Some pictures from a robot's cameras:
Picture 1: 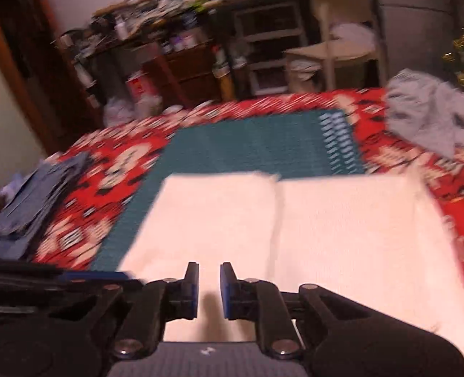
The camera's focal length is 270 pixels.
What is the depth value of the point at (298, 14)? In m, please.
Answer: 1.469m.
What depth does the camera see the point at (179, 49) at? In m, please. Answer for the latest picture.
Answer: 1.631m.
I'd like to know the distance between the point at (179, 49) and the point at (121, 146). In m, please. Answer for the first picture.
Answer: 1.423m.
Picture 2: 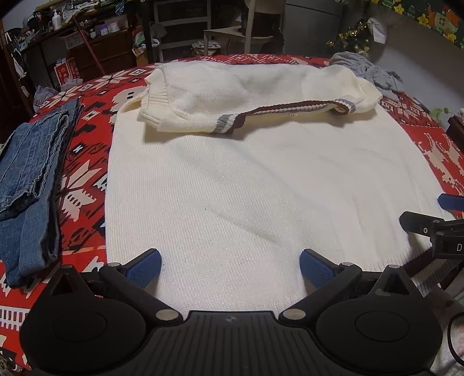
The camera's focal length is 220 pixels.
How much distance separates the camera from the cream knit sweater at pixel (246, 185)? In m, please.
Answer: 0.185m.
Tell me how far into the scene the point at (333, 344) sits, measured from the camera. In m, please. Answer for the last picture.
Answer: 0.045m.
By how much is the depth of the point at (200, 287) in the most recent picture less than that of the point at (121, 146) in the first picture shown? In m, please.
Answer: 0.369m.
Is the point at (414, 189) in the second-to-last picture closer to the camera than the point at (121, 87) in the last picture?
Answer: Yes.
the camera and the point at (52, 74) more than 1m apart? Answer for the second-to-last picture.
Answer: Yes.
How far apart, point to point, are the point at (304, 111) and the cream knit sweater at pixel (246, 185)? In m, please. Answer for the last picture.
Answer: 0.135m.
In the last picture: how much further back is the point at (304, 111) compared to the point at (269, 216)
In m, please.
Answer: 0.073m.
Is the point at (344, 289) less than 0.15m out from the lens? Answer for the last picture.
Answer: Yes.
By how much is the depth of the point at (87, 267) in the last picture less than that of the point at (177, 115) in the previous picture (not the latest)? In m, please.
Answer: 0.416m.
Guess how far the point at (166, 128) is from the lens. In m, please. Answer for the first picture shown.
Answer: 0.516m.
